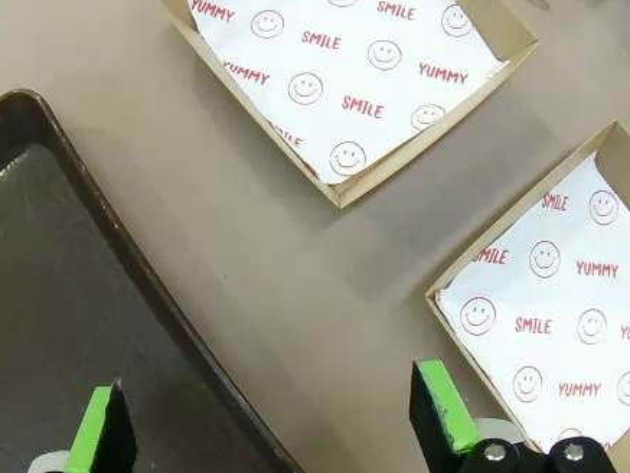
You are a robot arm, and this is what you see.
Prompt: Taking depth into account, what's the distance between the boxes at column 348, row 42 and the surface at column 250, row 170, in cm? Reply in plain English.
Response: It's about 8.6 centimeters.

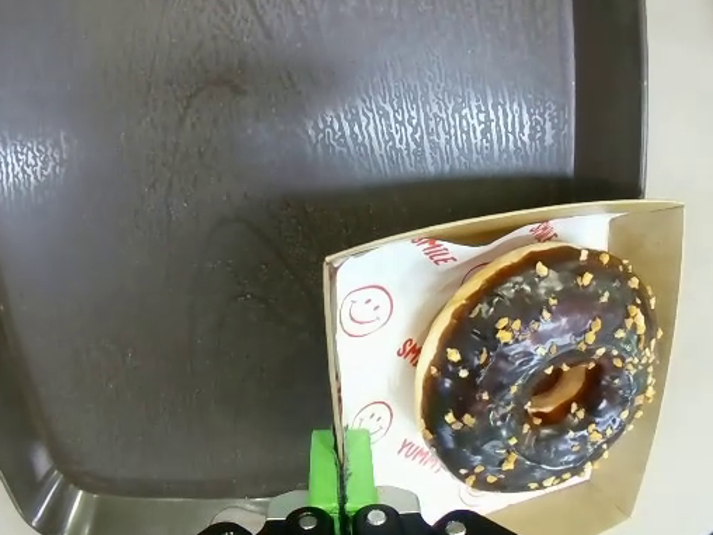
Prompt: Taking depth into account, what's the distance between the surface at column 668, row 434 and the surface at column 180, row 108, in cm? Reply in plain English.
Response: It's about 30.3 centimeters.

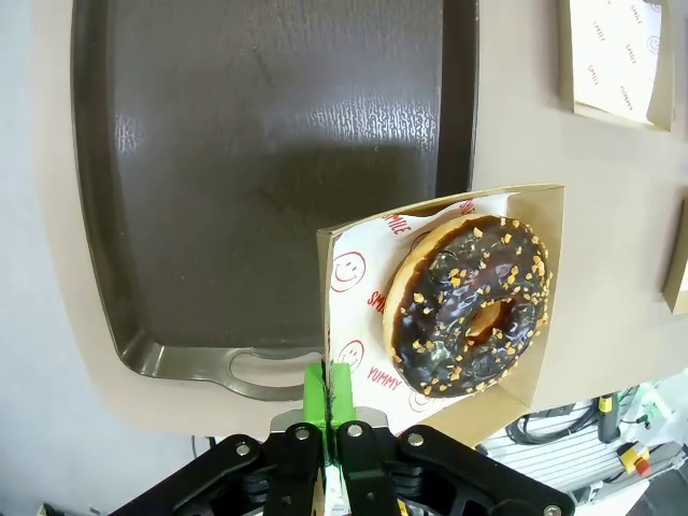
Prompt: Taking depth into account, what's the distance between the donut at column 471, row 307 and the surface at column 91, row 297, in cm? Reply in plain English.
Response: It's about 31.0 centimeters.

